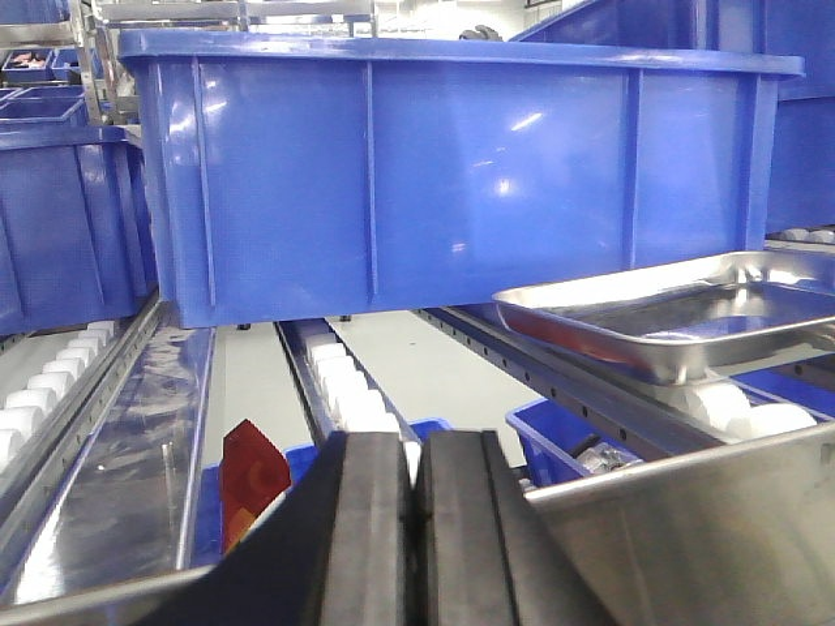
**Pushing it away from the image centre, which direction does the white roller go: left or right?**
right

**To tow the white roller toward the nearer side edge of the picture, do you pull it right?**
yes

